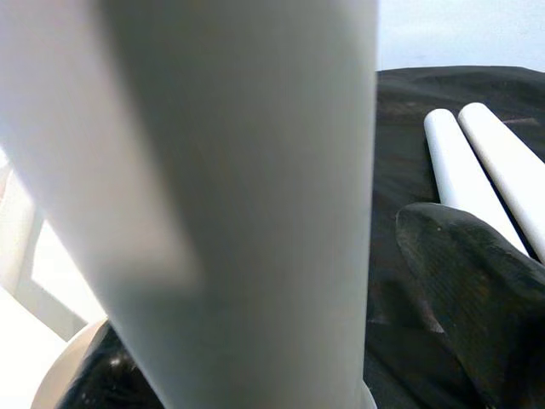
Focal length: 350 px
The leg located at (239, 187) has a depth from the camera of 58mm.
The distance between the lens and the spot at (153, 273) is 57mm.
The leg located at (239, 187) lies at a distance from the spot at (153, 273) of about 20mm.
